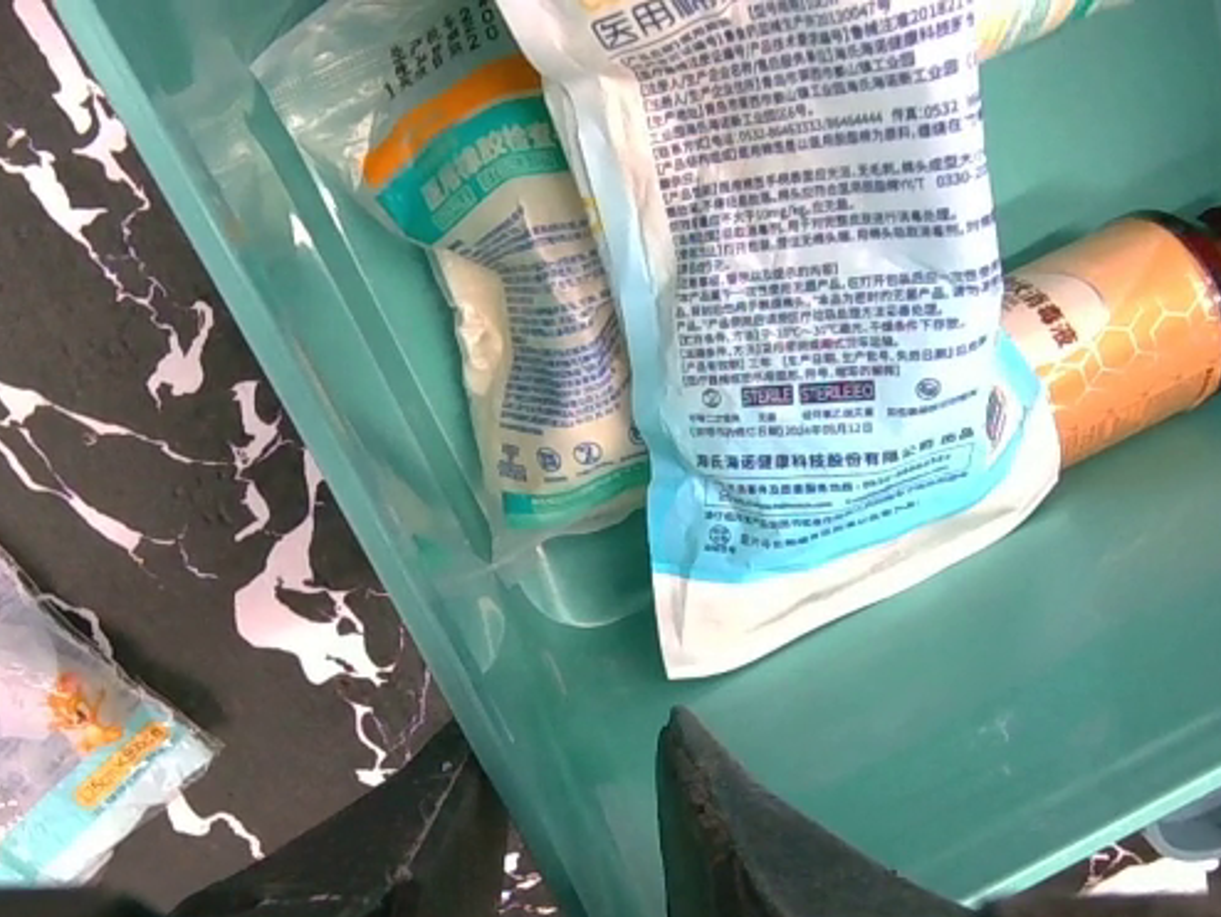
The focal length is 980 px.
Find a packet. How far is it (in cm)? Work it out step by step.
Position in the image: (777, 154)
Edge pixels: (626, 332), (995, 240)
Size in the image = √((995 − 626)² + (332 − 240)²) = 380 px
Real size ≈ 5.8 cm
Distance = focal length × real size / size in the image = 980 × 5.8 / 380 = 15.0 cm
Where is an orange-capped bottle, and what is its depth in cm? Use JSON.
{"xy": [1135, 320], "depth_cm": 19.3}
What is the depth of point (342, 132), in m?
0.174
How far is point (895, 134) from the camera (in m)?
0.131
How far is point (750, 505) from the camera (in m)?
0.170
